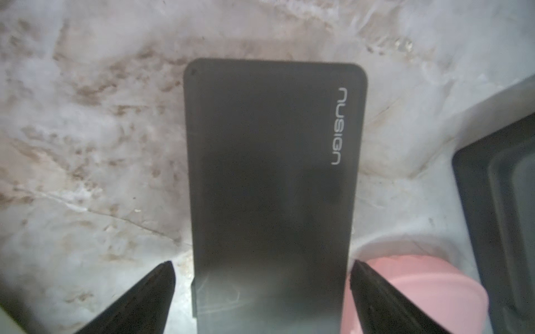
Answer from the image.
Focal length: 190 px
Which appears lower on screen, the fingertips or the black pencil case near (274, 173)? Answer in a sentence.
The fingertips are lower in the camera image.
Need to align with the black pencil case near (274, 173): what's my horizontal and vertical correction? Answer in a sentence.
0.4 centimeters to the right and 5.2 centimeters up should do it.
